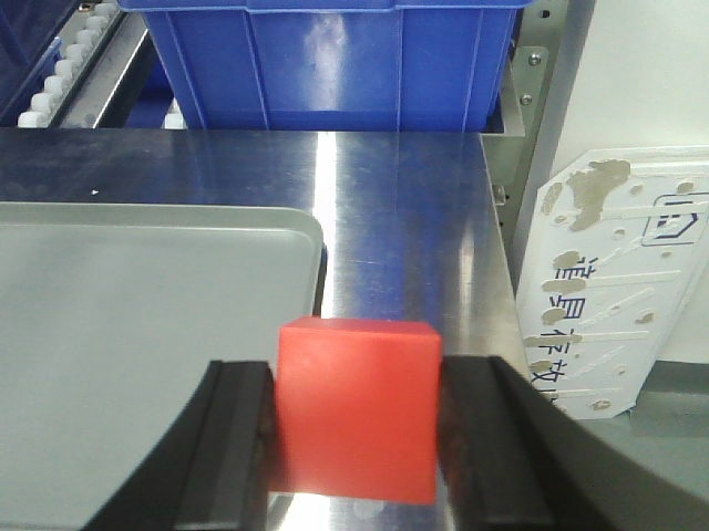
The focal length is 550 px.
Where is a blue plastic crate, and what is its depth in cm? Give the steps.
Pixel: (338, 65)
Endpoints: (165, 65), (502, 65)
Span in pixels = 502 - 165 = 337 px
Physical span ≈ 31.6 cm
Distance = focal length · physical span / span in pixels = 550 · 31.6 / 337 = 51.6 cm
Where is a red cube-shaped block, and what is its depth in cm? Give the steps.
Pixel: (356, 378)
Endpoints: (276, 406), (436, 413)
Span in pixels = √((436 - 276)² + (413 - 406)²) = 160 px
Physical span ≈ 3.1 cm
Distance = focal length · physical span / span in pixels = 550 · 3.1 / 160 = 10.7 cm
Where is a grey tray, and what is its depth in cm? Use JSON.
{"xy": [124, 295], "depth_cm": 39.0}
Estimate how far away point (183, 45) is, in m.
0.506
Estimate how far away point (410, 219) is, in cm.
45.4
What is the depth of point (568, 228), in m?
0.869
